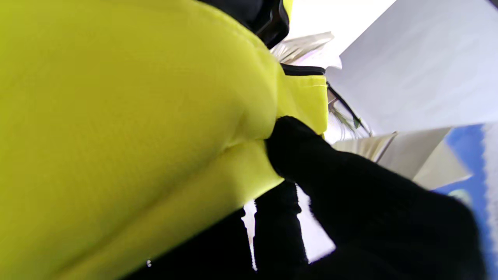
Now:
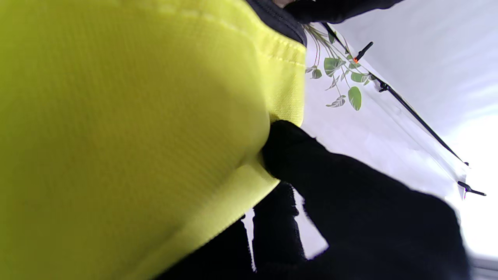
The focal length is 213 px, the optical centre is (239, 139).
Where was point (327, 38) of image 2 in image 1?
[351, 122]
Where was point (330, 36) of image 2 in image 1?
[355, 120]
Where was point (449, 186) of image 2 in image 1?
out of view
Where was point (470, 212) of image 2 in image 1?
out of view
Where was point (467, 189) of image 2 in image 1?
out of view
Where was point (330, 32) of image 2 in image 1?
[355, 116]
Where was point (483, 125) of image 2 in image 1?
out of view
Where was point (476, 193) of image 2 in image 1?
out of view
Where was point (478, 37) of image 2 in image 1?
out of view
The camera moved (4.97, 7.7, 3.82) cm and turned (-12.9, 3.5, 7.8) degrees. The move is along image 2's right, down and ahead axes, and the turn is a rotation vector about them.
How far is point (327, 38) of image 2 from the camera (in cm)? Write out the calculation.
In image 1: (351, 122)
Lens distortion: small
Without the rotation = (351, 122) rotated by (12.9, -3.5, -7.8) degrees = (334, 59)
Disparity in y = 59 - 38 = 21 px
Pixels from centre = 59 - 139 = -80 px
Depth = (focal length · move down - pixels from centre · move ahead) / disparity = (213 · 7.7 - (-80) · 3.82) / 21 = (1640.1 - (-305.6)) / 21 = 1945.7 / 21 = 92.7 cm
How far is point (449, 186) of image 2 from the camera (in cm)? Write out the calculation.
In image 1: out of view, so can't triangulate
Depth ≈ 82.6 cm
